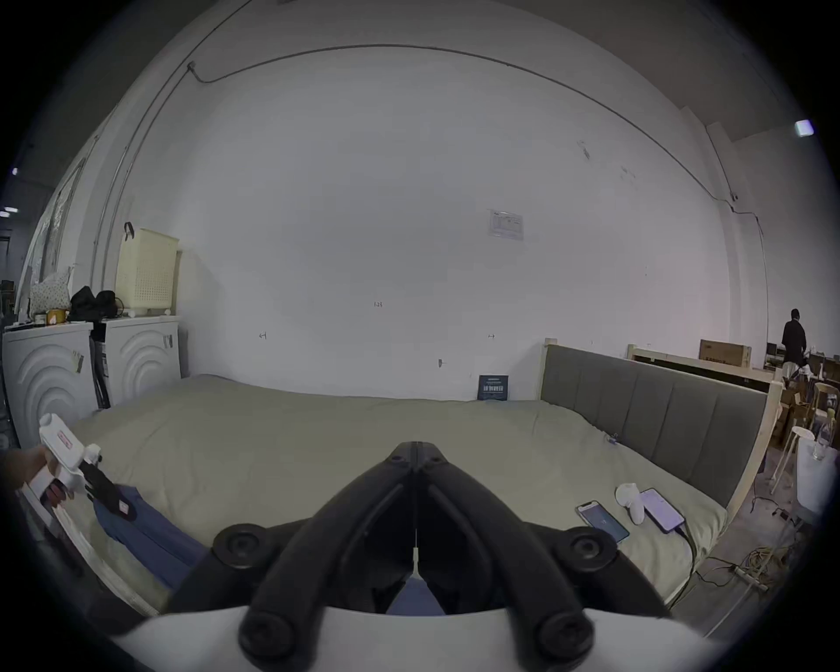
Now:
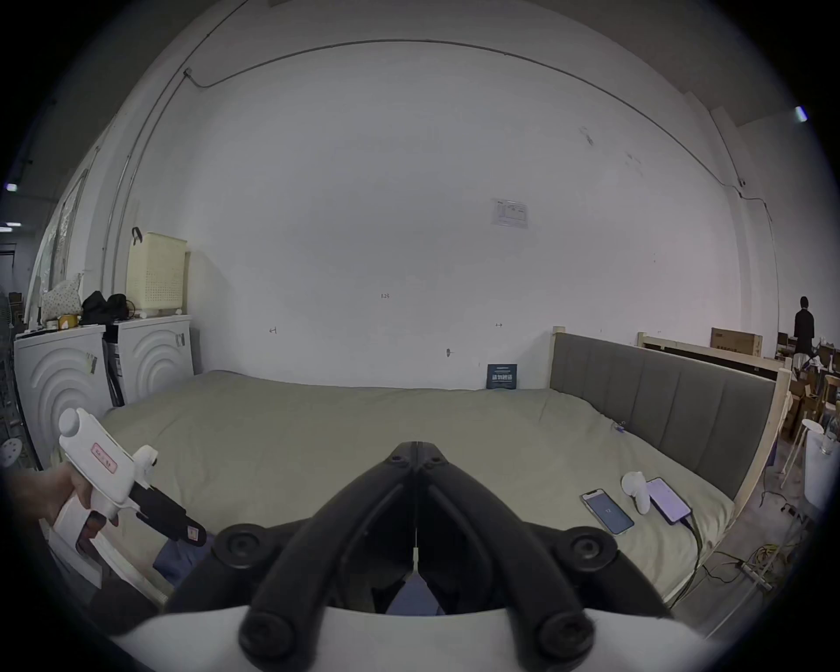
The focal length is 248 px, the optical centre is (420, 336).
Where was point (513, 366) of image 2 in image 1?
[505, 378]
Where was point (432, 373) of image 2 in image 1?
[424, 383]
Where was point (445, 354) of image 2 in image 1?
[436, 364]
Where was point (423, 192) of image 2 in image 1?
[419, 200]
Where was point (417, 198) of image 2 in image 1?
[413, 206]
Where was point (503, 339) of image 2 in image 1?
[495, 350]
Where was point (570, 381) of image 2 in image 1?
[561, 393]
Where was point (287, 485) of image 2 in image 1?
[279, 497]
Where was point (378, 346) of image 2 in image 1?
[369, 355]
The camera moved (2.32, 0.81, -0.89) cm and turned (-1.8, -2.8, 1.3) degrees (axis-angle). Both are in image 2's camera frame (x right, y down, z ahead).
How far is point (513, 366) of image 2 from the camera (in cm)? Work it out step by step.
Same point in image 1: (505, 378)
Lens distortion: small
Corrected for the turn = (505, 378) rotated by (1.8, 2.8, -1.3) degrees = (519, 369)
Disparity in x = 519 − 513 = 6 px, too small to triangulate
Estimated depth ≈ 132.1 cm
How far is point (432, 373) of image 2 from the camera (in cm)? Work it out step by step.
Same point in image 1: (424, 383)
Lens distortion: small
Corrected for the turn = (424, 383) rotated by (1.8, 2.8, -1.3) degrees = (437, 375)
Disparity in x = 437 − 432 = 5 px, too small to triangulate
Estimated depth ≈ 130.3 cm
